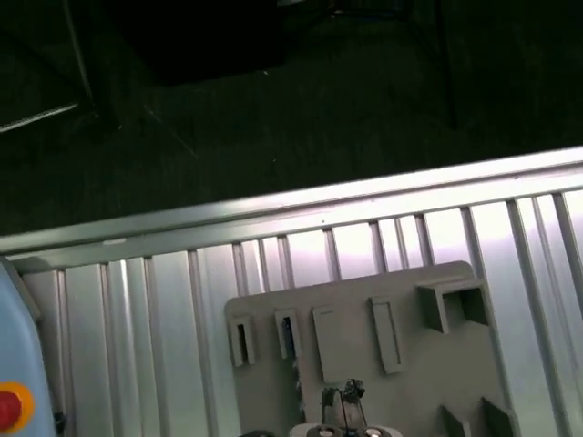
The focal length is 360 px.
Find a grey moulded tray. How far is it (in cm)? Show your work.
Position in the image: (412, 332)
Endpoints: (236, 386), (497, 347)
Apparent size = √((497 − 236)² + (386 − 347)²) = 264 px
Real size ≈ 22.1 cm
Distance = focal length × real size ÷ apparent size = 360 × 22.1 ÷ 264 = 30.1 cm
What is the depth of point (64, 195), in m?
1.09
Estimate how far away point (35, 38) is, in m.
1.13
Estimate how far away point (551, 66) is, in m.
1.12
